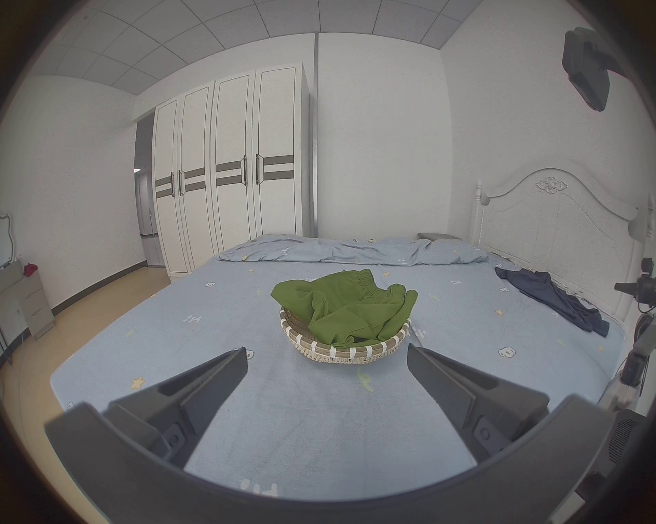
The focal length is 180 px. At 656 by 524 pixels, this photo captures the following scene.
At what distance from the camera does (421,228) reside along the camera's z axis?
1.850 meters

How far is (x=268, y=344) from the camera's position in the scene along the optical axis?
13.99 inches

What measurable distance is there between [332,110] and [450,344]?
2126mm

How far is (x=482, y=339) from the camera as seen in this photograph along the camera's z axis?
1.073 ft

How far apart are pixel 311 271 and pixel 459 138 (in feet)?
6.914

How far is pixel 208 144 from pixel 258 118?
49.2 centimetres

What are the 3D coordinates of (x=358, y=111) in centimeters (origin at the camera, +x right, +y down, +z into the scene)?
(32.6, -158.3, 148.5)

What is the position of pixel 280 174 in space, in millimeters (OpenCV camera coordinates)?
(-362, -679, 1256)

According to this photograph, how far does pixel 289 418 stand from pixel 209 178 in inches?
67.15

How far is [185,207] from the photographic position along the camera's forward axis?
1.331 meters

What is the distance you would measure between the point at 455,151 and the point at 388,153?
0.791 meters

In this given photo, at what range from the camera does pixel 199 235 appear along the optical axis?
1.419 metres

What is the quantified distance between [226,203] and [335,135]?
125.8cm

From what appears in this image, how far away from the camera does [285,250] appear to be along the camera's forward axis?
931 millimetres

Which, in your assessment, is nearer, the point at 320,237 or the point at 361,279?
the point at 361,279

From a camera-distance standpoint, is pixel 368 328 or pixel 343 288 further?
pixel 343 288

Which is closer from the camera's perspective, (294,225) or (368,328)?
(368,328)

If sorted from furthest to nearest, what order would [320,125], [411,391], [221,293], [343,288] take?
1. [320,125]
2. [221,293]
3. [343,288]
4. [411,391]

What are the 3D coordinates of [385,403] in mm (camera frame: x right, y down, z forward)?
(92, 223, 227)

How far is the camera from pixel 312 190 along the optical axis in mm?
1748

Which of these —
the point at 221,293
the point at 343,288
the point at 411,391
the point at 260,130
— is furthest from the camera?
the point at 260,130

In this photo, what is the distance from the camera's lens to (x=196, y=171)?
1.231 meters

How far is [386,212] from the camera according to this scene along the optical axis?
1816mm
